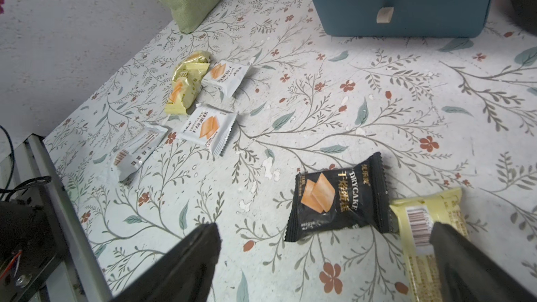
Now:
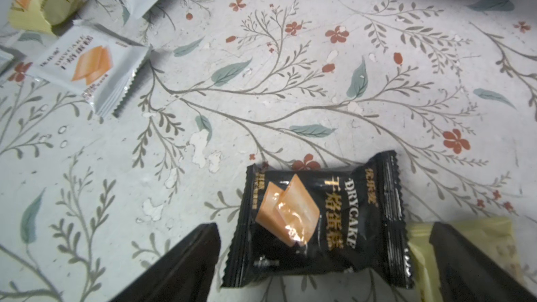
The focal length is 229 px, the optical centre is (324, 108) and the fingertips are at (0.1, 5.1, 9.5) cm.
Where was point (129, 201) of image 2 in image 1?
[232, 202]
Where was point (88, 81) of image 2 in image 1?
[207, 137]
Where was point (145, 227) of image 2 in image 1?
[241, 215]
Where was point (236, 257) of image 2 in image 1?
[292, 225]
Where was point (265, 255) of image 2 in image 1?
[307, 219]
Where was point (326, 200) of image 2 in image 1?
[339, 184]
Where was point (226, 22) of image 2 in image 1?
[279, 90]
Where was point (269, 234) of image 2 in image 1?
[308, 208]
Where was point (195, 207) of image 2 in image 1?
[267, 202]
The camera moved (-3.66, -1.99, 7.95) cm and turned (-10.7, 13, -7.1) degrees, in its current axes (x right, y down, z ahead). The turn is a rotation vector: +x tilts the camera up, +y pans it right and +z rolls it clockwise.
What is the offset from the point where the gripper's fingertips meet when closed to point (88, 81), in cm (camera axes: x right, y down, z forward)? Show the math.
Match in image 1: (207, 137)
Lens distortion: small
Without the rotation = (207, 137) rotated by (10.7, -13, 7.1) degrees = (131, 75)
Shift in x = 131 − 88 = 43 px
Pixels from centre = 131 − 324 = -193 px
Depth = (focal length × move right − pixels from centre × move ahead) ÷ shift = (229 × (-3.66) − (-193) × 7.95) ÷ 43 = (-838.14 − (-1534.35)) ÷ 43 = 696.21 ÷ 43 = 16.2 cm
Right of the camera ≈ -16.8 cm
Down from the camera ≈ -1.7 cm
From the fingertips = (right, down, depth) − fingertips = (-16.8, -1.7, 16.2) − (0.1, 5.1, 9.5) = (-16.9, -6.8, 6.7) cm
Would the fingertips close on that exact spot? no
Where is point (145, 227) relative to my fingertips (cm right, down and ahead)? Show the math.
Match in image 1: (241, 215)
Lens distortion: small
Without the rotation = (241, 215) rotated by (10.7, -13, 7.1) degrees = (173, 161)
Shift in y = 161 − 227 = -66 px
Pixels from centre = 161 − 108 = 53 px
Depth = (focal length × move down − pixels from centre × move ahead) ÷ shift = (229 × (-1.99) − 53 × 7.95) ÷ (-66) = (-455.71 − 421.35) ÷ (-66) = -877.06 ÷ (-66) = 13.3 cm
Right of the camera ≈ -10.4 cm
Down from the camera ≈ 6.5 cm
From the fingertips = (right, down, depth) − fingertips = (-10.4, 6.5, 13.3) − (0.1, 5.1, 9.5) = (-10.5, 1.4, 3.8) cm
Would the fingertips close on that exact spot? no
